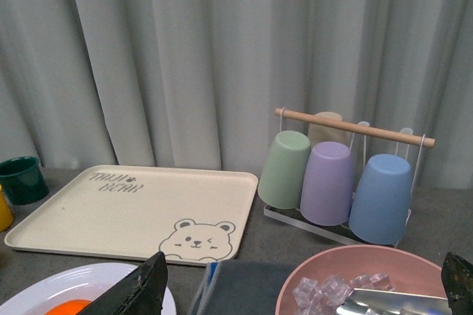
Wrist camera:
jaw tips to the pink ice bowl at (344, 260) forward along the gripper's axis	21 centimeters
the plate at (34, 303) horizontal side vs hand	left
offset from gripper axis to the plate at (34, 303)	30 centimeters to the left; 26 centimeters down
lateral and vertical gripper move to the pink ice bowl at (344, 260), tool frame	8 centimeters to the right; 20 centimeters down
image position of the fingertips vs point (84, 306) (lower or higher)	higher
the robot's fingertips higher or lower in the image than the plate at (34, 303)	higher
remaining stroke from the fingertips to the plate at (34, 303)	20 centimeters
